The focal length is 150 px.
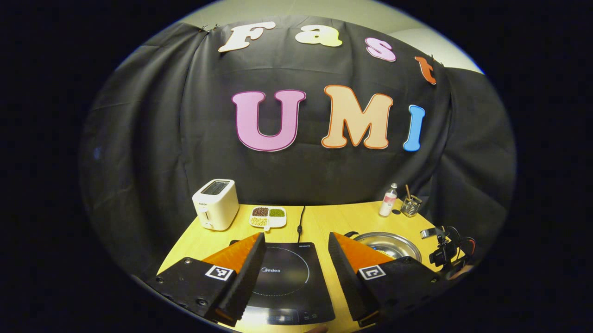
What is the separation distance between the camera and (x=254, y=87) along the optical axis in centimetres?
50.8

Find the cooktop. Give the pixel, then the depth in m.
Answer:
(285, 278), 0.266 m

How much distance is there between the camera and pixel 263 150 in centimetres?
61.1

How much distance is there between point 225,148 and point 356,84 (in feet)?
2.161

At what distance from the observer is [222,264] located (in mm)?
73

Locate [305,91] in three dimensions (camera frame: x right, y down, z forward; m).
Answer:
(0.038, -0.359, 0.522)

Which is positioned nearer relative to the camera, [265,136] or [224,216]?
[224,216]

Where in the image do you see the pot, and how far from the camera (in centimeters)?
[387,244], 37.0 centimeters

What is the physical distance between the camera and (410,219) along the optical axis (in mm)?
546

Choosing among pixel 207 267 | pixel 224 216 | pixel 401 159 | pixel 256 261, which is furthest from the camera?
pixel 401 159

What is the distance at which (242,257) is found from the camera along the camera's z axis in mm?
89

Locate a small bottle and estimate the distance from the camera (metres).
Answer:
(388, 200), 0.565 metres

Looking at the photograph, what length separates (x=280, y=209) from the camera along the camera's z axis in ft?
2.149

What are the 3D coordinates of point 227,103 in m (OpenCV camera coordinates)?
(-0.294, -0.320, 0.526)

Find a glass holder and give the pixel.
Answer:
(411, 206)

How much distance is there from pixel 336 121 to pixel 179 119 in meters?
0.717

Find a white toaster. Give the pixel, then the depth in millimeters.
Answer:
(216, 203), 442 millimeters

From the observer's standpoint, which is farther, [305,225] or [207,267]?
[305,225]

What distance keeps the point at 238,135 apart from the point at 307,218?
1.649 feet

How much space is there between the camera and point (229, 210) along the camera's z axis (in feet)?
1.729

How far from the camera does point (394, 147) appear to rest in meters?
0.626

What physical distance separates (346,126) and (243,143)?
43.9 cm
